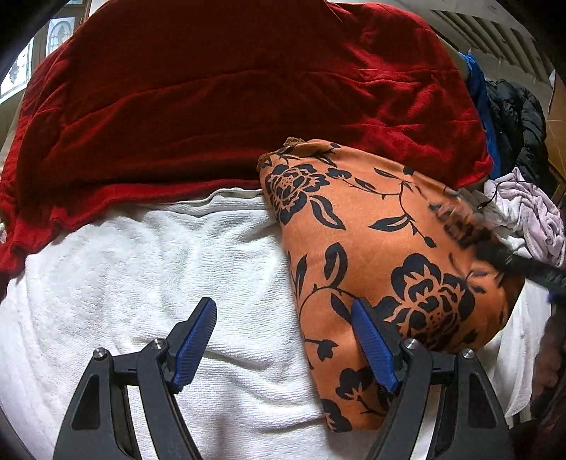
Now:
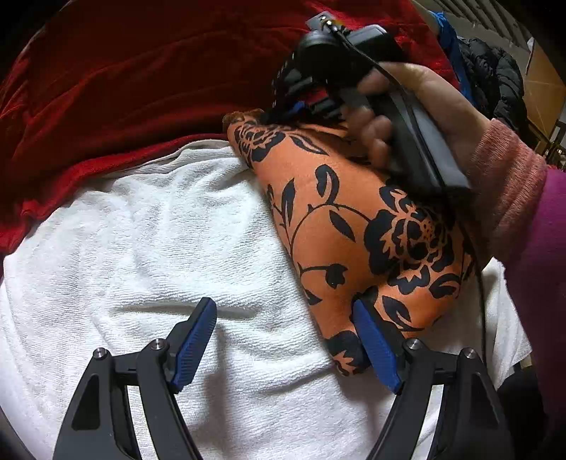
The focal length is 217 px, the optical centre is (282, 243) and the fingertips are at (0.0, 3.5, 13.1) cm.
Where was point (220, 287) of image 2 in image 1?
[239, 340]
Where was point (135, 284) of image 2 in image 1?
[160, 322]
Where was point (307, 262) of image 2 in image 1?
[309, 334]
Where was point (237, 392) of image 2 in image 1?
[240, 426]
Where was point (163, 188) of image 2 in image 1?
[194, 231]
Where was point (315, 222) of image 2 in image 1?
[317, 302]
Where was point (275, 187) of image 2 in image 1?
[293, 256]
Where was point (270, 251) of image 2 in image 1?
[286, 312]
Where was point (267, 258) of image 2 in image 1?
[283, 318]
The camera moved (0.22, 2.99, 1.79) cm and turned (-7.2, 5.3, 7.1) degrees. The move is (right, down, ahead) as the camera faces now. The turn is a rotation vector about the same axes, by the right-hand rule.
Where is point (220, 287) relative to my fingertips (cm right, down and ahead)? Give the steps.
In image 1: (239, 340)
Lens distortion: too large to triangulate
Estimated depth: about 14.4 cm
Right of the camera: about -4.3 cm
Down from the camera: about 3.0 cm
From the fingertips = (right, down, depth) - fingertips = (-4.3, 3.0, 14.4) - (0.0, 3.5, 13.1) = (-4.3, -0.5, 1.3) cm
If I closed now, would that point be between the fingertips? maybe
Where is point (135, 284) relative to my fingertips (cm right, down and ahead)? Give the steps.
In image 1: (160, 322)
Lens distortion: too large to triangulate
Estimated depth: about 14.1 cm
Right of the camera: about -11.6 cm
Down from the camera: about 3.2 cm
From the fingertips = (right, down, depth) - fingertips = (-11.6, 3.2, 14.1) - (0.0, 3.5, 13.1) = (-11.6, -0.3, 1.0) cm
If I closed now, would that point be between the fingertips? no
